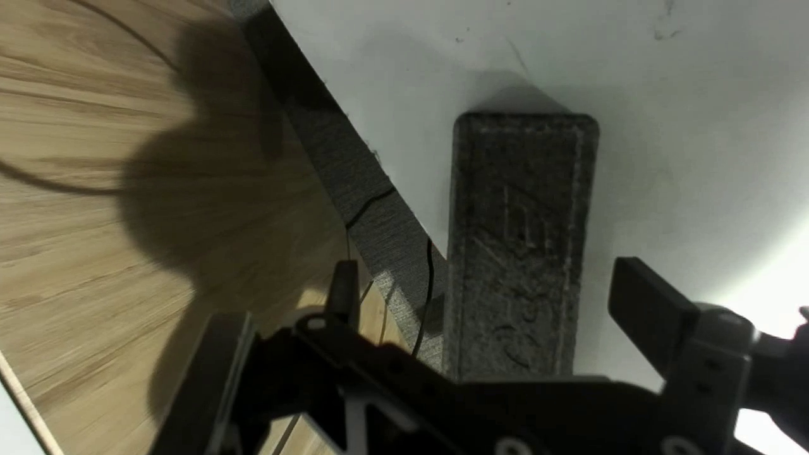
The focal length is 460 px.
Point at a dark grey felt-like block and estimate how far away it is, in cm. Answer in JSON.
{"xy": [523, 165], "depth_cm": 16.0}
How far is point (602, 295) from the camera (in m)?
0.196
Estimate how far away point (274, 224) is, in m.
0.717
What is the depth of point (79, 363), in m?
0.323
